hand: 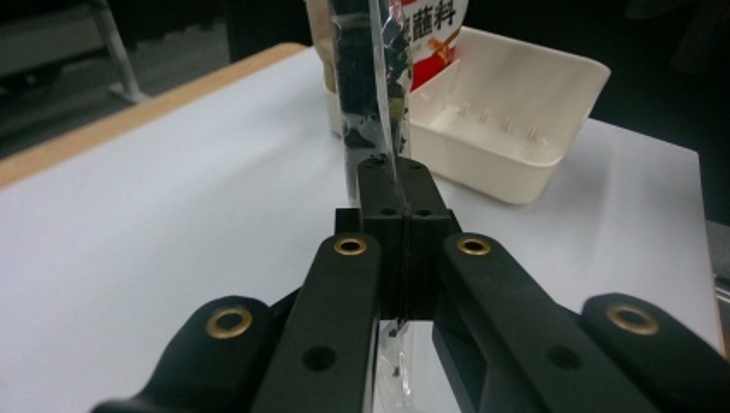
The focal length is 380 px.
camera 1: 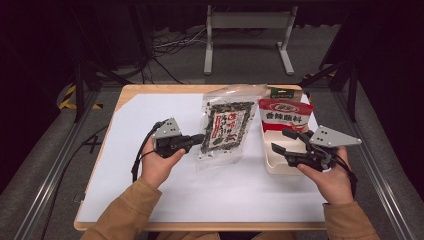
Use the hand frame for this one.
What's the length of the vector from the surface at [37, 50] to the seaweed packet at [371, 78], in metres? approximately 1.82 m
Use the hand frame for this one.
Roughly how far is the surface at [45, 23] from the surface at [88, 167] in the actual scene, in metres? approximately 1.52 m
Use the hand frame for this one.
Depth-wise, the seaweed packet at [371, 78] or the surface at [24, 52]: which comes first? the seaweed packet at [371, 78]
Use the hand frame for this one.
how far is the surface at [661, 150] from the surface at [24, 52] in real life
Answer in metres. approximately 1.88 m
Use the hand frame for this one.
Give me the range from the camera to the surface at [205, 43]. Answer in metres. approximately 2.23 m
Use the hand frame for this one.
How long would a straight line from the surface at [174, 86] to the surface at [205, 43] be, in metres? approximately 0.57 m
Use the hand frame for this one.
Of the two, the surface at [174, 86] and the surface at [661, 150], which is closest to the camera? the surface at [661, 150]
